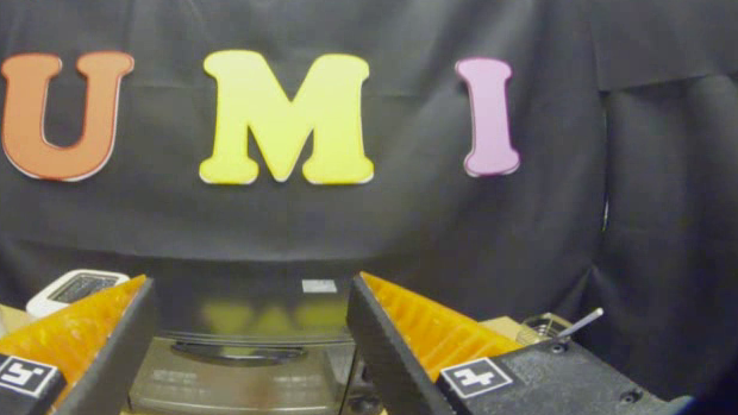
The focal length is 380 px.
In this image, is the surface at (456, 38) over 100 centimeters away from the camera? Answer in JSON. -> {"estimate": false}
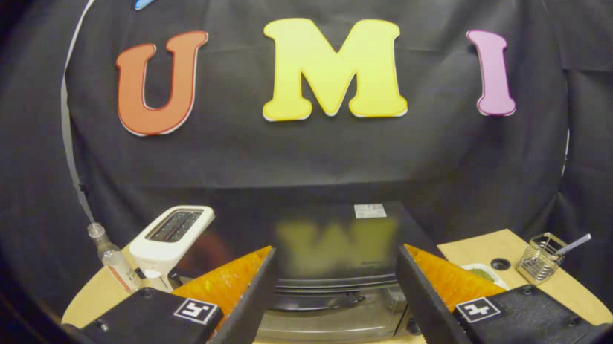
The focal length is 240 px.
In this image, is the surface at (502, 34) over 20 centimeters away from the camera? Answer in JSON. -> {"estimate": true}
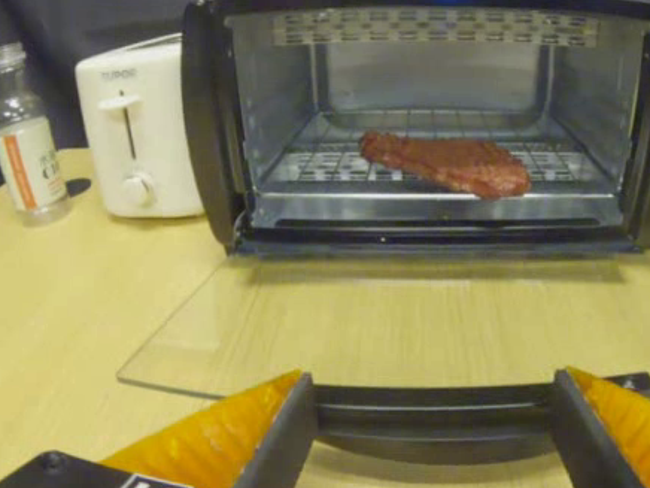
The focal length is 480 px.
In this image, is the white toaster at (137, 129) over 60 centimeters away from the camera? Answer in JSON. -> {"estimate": false}
